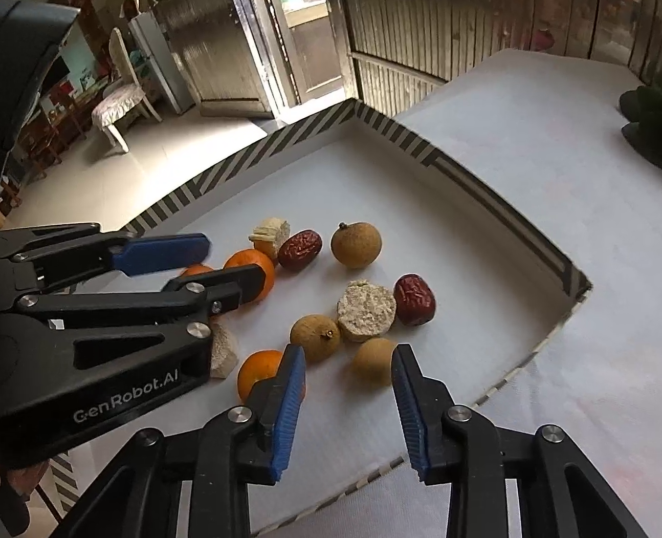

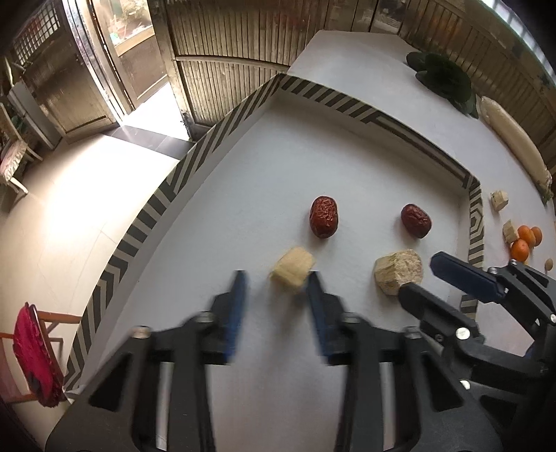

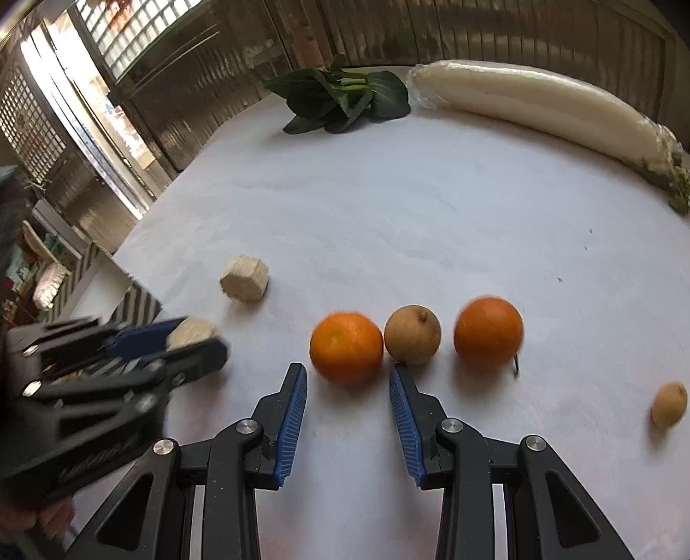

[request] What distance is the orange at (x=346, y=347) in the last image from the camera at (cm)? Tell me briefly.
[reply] Looks like 11.3 centimeters.
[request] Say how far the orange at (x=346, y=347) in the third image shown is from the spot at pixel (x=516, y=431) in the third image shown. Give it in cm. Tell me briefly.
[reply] About 8.6 centimeters apart.
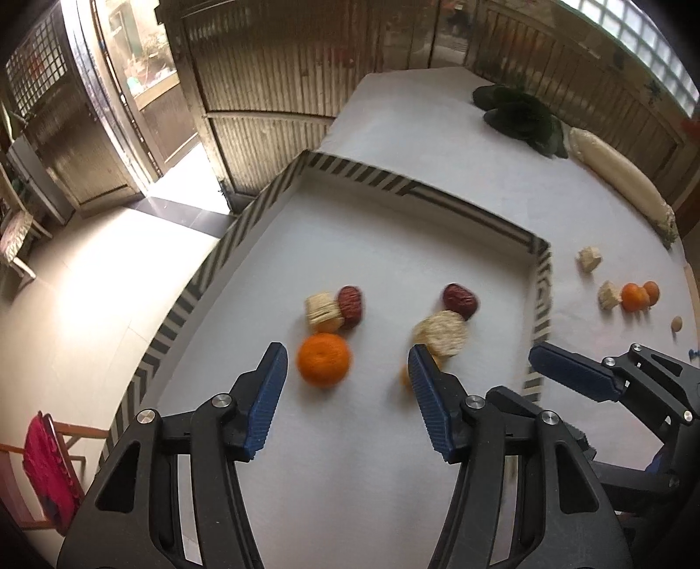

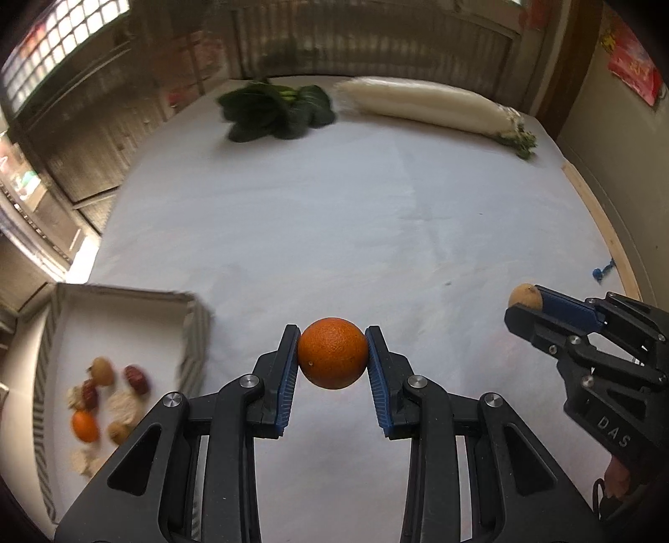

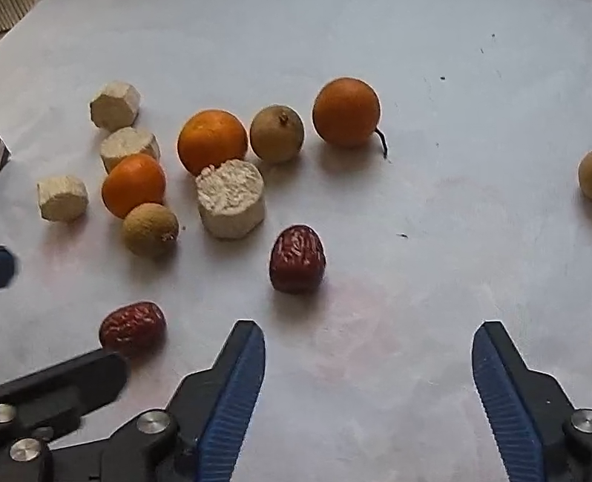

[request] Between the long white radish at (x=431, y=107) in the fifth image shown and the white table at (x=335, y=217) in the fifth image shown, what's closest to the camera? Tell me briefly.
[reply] The white table is in front.
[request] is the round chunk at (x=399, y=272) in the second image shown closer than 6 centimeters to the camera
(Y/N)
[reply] N
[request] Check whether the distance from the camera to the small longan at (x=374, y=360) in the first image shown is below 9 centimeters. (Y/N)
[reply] N
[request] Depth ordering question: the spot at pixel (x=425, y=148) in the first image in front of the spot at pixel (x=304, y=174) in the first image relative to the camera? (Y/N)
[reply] Y
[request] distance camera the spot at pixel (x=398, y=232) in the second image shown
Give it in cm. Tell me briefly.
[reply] The camera is 14.5 centimeters from the spot at pixel (x=398, y=232) in the second image shown.
